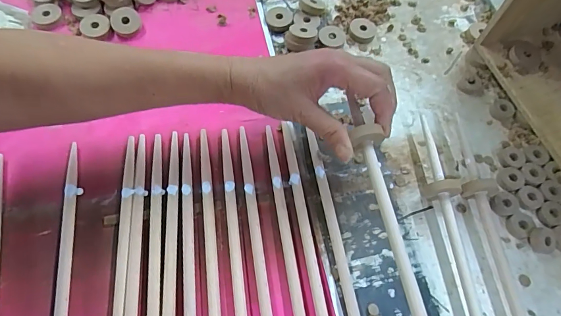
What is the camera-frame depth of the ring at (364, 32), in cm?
47.4
